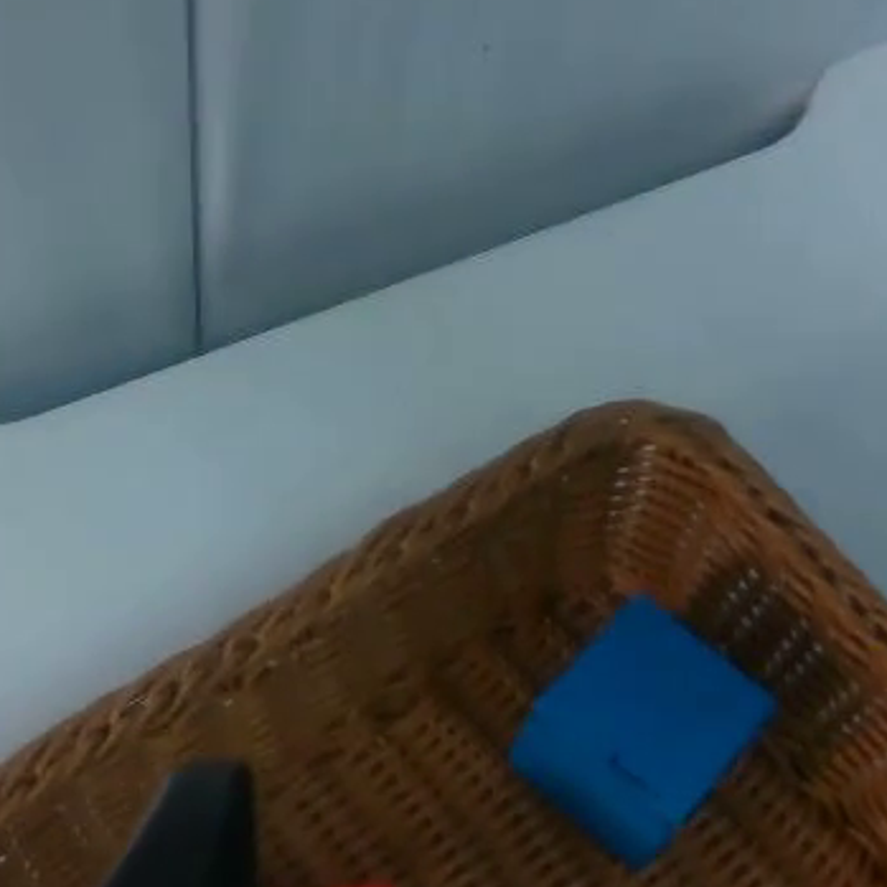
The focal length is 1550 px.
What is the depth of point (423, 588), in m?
0.470
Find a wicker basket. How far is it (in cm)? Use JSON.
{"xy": [885, 862], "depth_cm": 9.7}
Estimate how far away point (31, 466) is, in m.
0.540
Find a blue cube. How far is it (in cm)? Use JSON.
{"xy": [649, 717], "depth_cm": 43.4}
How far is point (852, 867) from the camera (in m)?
0.099
